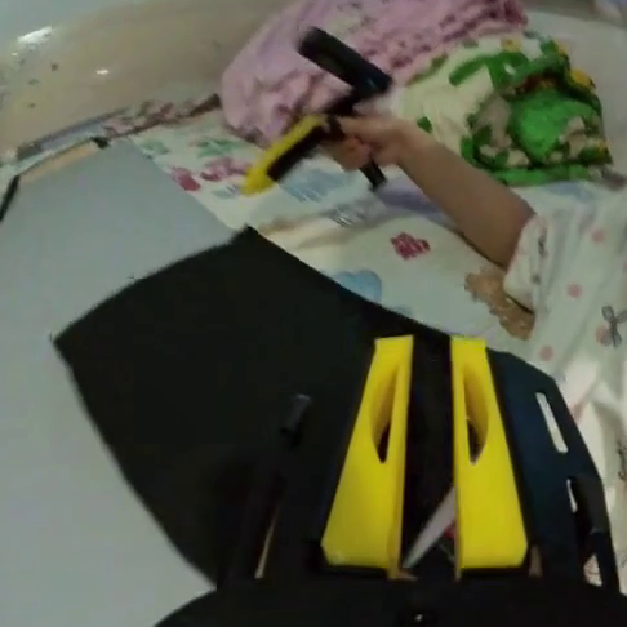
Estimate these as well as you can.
Is point (323, 13) more in the foreground than the black cotton t-shirt @ (191, 372)? no
Check if point (447, 321) is closer to camera than the pink blanket @ (385, 39). yes
Estimate how far from the lens point (548, 111) is. ~29.9 inches
